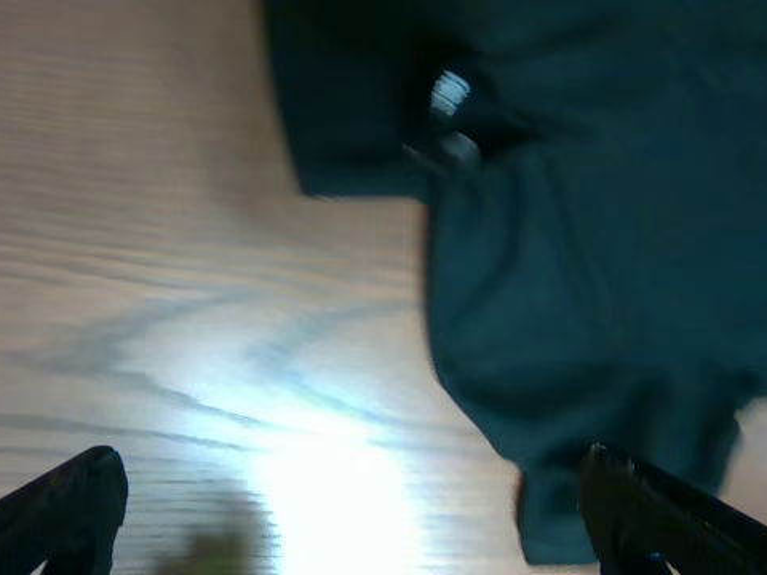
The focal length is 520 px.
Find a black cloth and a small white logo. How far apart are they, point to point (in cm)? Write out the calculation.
Black cloth: pixel (646, 230), depth ≈ 30.3 cm
Small white logo: pixel (451, 90), depth ≈ 27.9 cm
Difference across the image ≈ 14.0 cm
Depth difference = 30.3 - 27.9 = 2.4 cm
Distance = sqrt(difference across the image^2 + depth difference^2) = sqrt(14.0^2 + 2.4^2) = 14.2 cm
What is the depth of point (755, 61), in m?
0.30
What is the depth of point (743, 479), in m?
0.33
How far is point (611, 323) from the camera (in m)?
0.31
